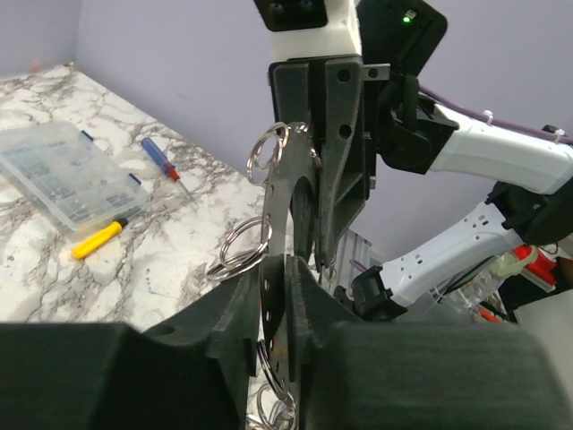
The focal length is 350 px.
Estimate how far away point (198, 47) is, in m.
0.732
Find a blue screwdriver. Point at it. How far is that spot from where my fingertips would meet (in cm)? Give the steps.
Where the fingertips would meet: pixel (273, 263), depth ~ 14.9 cm
Blue screwdriver: pixel (158, 156), depth ~ 70.1 cm
Ahead = object depth - fingertip depth = 70.1 - 14.9 = 55.2 cm
Right of the fingertips ~ -25.7 cm
Down from the fingertips ~ -14.5 cm
Total distance = sqrt(ahead**2 + right**2 + down**2) = sqrt(55.2**2 + (-25.7)**2 + (-14.5)**2) = 62.6 cm
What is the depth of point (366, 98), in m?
0.238
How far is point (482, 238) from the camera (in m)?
0.472
